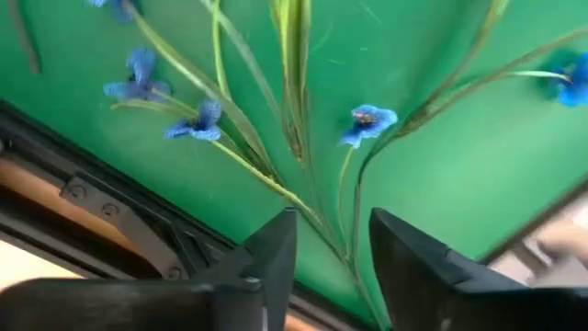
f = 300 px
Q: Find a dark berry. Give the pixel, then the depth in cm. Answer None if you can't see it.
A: None
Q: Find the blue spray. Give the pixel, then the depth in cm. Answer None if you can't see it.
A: (x=368, y=121), 19.3 centimetres
